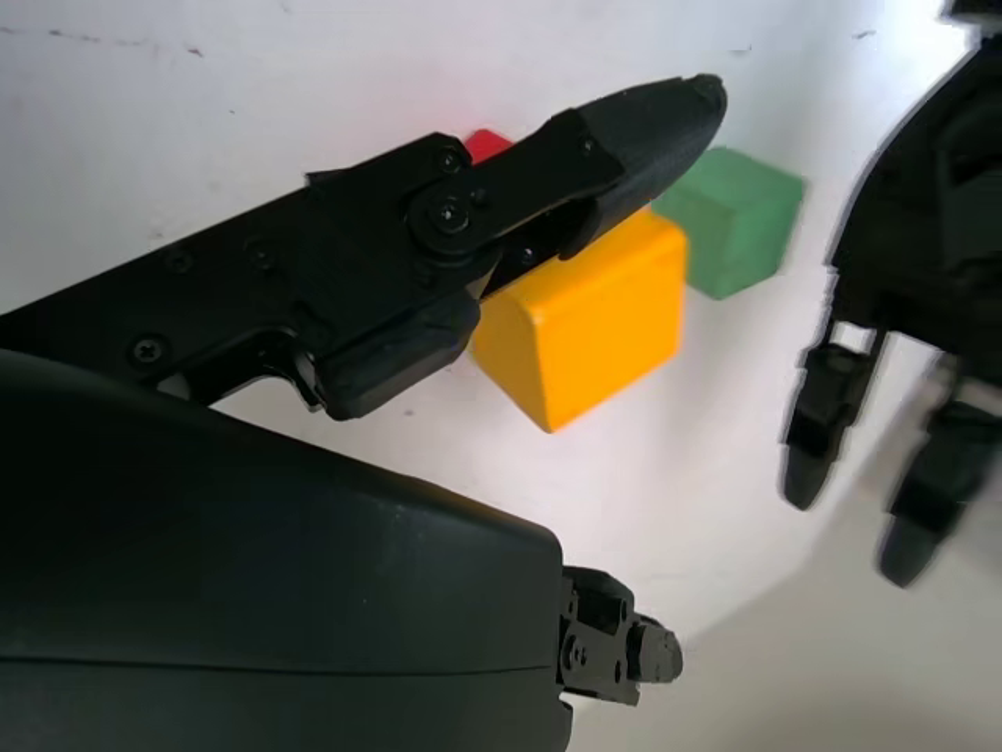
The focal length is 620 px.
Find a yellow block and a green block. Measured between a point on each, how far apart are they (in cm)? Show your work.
Yellow block: at (594, 320), depth ≈ 14.2 cm
Green block: at (730, 221), depth ≈ 25.0 cm
Offset across the image ≈ 8.6 cm
Depth offset = 25.0 - 14.2 = 10.8 cm
Total distance = √(offset across the image² + depth offset²) = √(8.6² + 10.8²) = 13.8 cm
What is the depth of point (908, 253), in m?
0.22
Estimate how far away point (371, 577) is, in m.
0.07
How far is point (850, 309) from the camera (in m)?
0.25
